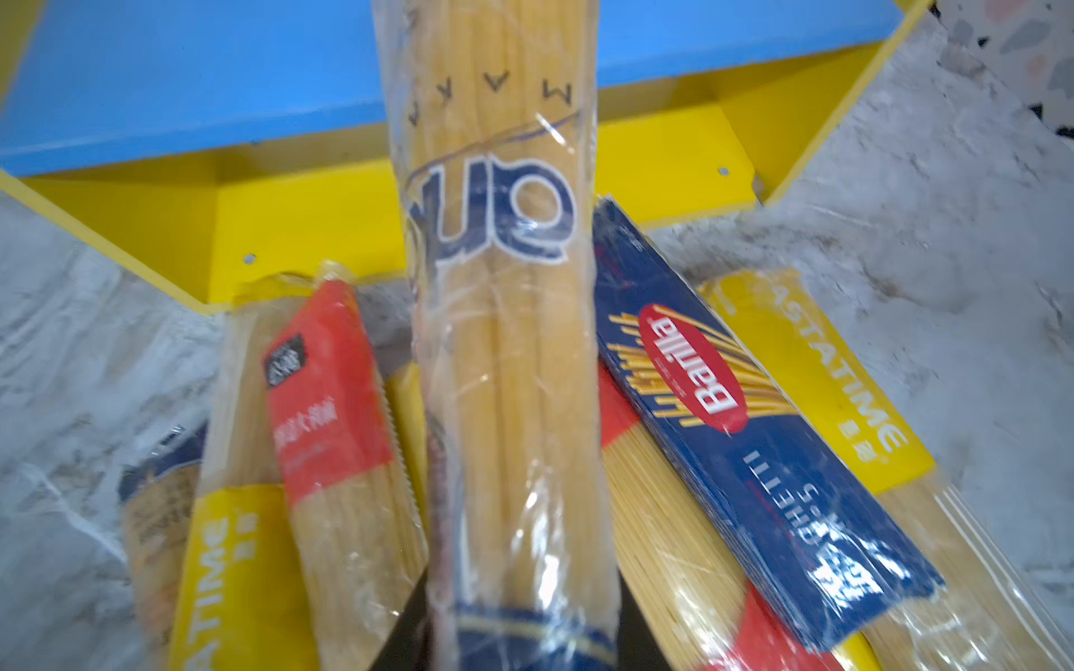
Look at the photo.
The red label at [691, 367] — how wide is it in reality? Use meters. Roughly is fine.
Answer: 0.03
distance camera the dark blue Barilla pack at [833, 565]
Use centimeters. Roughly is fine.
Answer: 18
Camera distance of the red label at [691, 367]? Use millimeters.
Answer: 218
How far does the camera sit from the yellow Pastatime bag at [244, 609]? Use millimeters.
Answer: 190
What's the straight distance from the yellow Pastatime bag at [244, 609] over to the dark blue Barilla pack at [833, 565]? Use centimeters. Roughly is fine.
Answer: 29
